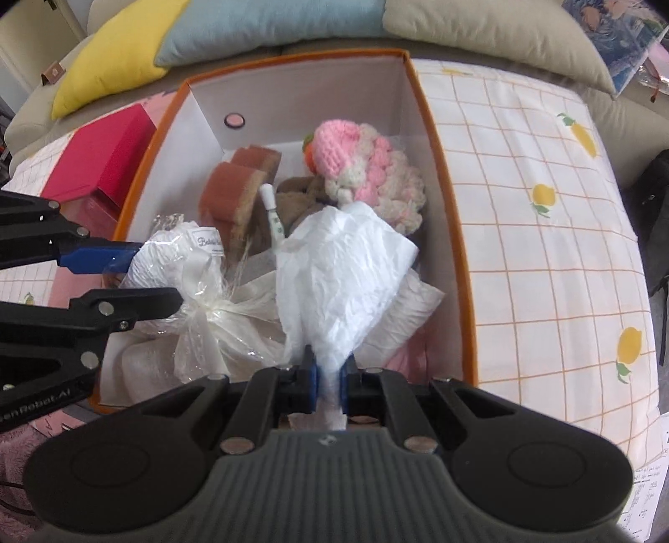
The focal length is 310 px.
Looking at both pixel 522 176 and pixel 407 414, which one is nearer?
pixel 407 414

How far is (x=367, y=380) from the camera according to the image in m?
0.098

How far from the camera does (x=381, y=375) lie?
0.094 metres

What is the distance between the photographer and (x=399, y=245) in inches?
5.58

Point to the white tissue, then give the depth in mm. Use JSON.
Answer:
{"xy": [338, 275], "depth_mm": 129}

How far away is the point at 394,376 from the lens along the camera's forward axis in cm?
9.2

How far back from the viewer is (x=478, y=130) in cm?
32.0

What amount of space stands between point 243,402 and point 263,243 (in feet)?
0.456

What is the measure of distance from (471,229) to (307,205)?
0.533 feet

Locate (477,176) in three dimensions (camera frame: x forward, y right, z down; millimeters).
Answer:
(296, 158, -113)

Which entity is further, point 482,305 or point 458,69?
point 458,69

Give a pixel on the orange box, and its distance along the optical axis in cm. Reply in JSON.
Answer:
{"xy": [443, 176], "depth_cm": 17.0}

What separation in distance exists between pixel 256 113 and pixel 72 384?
1.003 feet

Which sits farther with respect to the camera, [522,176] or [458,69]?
[458,69]

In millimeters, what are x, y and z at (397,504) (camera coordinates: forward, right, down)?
(40, 11, 36)

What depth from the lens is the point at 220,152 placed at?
338 mm

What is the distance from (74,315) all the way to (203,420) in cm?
7.4

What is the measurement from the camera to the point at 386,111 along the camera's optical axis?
0.949 feet

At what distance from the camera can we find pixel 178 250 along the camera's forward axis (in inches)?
6.06
